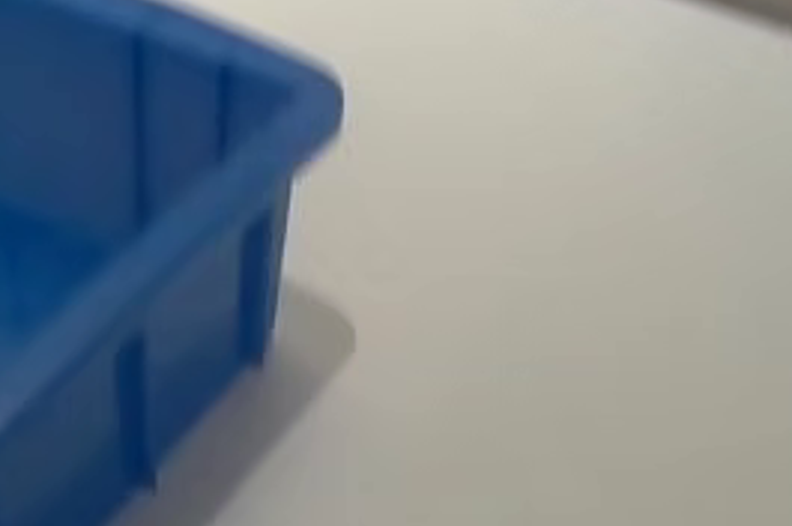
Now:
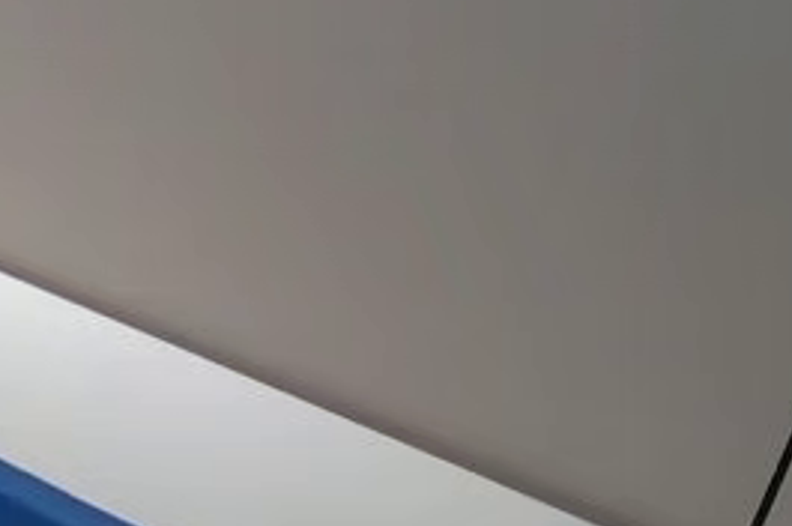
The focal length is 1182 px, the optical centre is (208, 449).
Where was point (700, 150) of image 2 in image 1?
out of view
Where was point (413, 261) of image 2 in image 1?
out of view
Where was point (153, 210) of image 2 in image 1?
out of view
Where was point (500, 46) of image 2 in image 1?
out of view
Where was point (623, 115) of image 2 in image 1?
out of view
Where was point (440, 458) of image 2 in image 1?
out of view
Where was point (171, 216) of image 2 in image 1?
out of view
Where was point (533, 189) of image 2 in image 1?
out of view
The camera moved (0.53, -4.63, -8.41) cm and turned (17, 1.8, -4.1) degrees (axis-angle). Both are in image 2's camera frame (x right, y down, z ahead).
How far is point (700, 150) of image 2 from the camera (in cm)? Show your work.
In image 1: out of view, so can't triangulate
Depth by eye ≈ 44.5 cm
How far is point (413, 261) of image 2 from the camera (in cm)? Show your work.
In image 1: out of view, so can't triangulate
Depth by eye ≈ 53.6 cm
